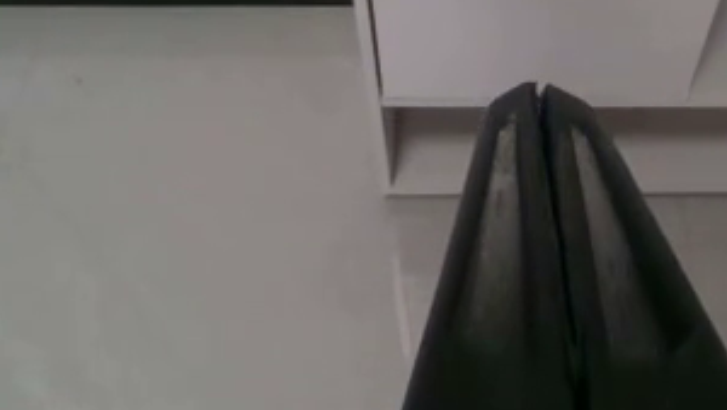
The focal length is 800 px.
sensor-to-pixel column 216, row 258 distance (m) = 0.625
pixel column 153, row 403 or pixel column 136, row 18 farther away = pixel column 136, row 18
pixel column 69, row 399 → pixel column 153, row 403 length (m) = 0.058
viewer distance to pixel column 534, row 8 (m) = 0.455
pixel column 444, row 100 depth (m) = 0.528
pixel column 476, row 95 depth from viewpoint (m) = 0.521
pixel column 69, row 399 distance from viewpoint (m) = 0.581
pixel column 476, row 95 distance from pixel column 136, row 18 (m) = 0.374
